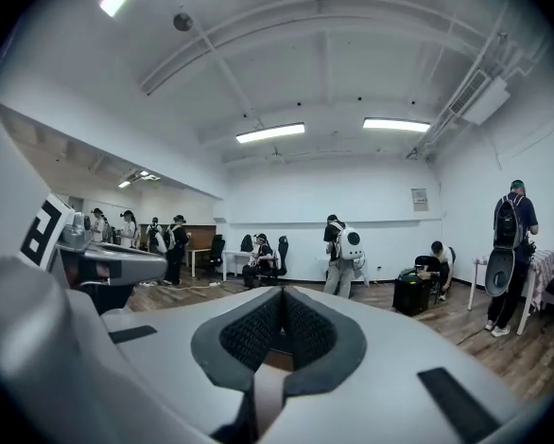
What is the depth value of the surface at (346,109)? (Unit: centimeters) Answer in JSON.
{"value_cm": 226.0}
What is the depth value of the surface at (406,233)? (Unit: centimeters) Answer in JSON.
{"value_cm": 289.4}
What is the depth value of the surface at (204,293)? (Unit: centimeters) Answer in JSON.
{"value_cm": 276.6}
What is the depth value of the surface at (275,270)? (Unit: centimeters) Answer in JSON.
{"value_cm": 307.6}
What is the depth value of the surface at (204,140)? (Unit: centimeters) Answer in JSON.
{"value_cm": 324.5}
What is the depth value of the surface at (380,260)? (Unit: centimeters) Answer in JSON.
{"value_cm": 308.1}
